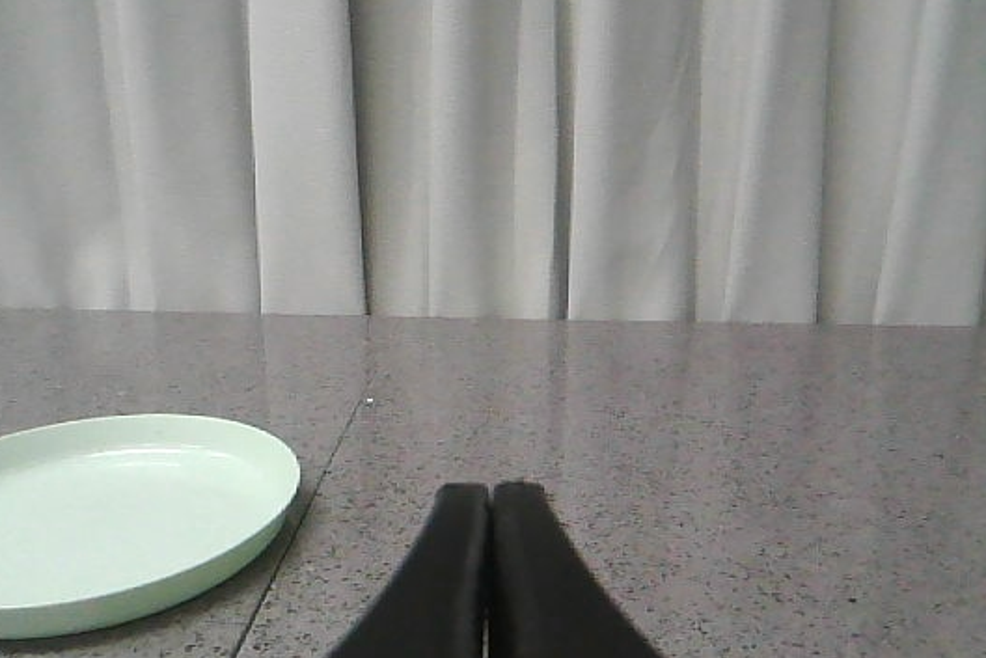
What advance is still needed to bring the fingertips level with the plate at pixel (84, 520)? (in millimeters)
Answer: 269 mm
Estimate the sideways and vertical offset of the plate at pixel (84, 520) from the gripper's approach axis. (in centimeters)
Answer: 18.7 cm left and 17.2 cm down
